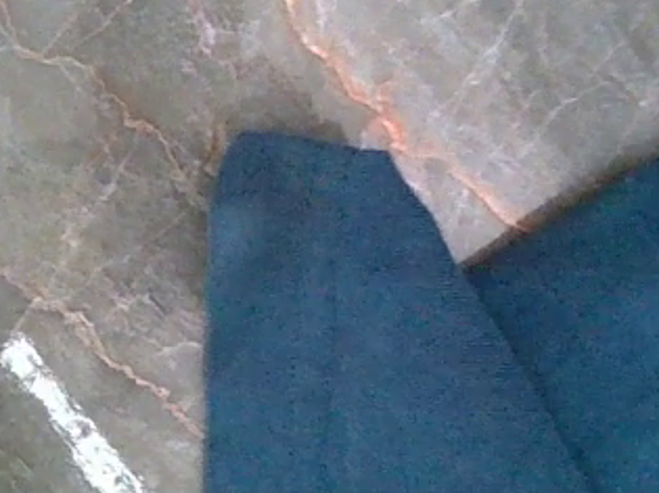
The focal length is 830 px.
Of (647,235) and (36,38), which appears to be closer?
(36,38)

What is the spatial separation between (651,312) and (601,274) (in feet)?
0.042

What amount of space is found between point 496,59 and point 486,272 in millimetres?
44

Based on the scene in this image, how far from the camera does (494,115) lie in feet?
0.546

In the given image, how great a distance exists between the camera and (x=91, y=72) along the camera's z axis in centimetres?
15.0

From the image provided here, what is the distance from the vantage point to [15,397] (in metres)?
0.162

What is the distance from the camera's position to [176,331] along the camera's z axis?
165mm

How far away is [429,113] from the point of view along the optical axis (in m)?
0.164

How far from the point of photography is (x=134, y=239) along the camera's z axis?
0.522 ft

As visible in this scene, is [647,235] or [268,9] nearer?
[268,9]

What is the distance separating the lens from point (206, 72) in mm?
154

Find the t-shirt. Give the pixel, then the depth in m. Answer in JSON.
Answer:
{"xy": [367, 485], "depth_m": 0.166}

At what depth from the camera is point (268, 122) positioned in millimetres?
158

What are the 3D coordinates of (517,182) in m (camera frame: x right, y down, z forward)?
(0.038, -0.013, 0.171)

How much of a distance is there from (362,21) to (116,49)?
0.046m

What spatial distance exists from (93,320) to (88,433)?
2.5 centimetres

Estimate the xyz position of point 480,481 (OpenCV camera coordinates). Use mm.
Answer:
(31, 48, 168)
